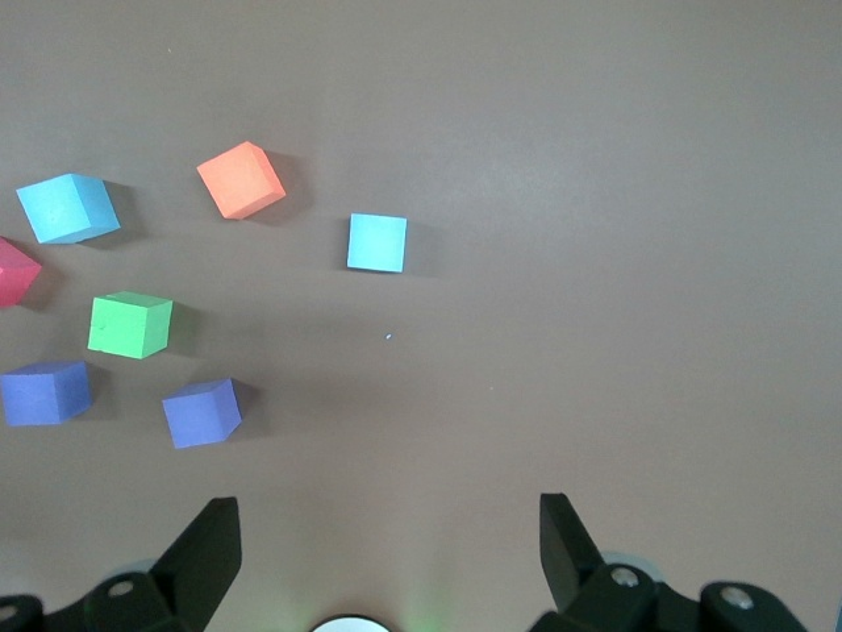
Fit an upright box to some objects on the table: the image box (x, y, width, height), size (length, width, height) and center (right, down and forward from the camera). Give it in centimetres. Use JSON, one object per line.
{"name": "blue cube", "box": [17, 174, 103, 70], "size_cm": [6.9, 6.8, 5.9], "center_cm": [-38.8, -11.7, 57.3]}
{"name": "green cube", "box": [88, 292, 86, 67], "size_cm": [7.0, 6.6, 6.2], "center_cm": [-33.1, 0.6, 59.2]}
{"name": "blue cube", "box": [163, 378, 79, 71], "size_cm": [6.8, 6.6, 6.5], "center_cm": [-25.5, 11.0, 60.8]}

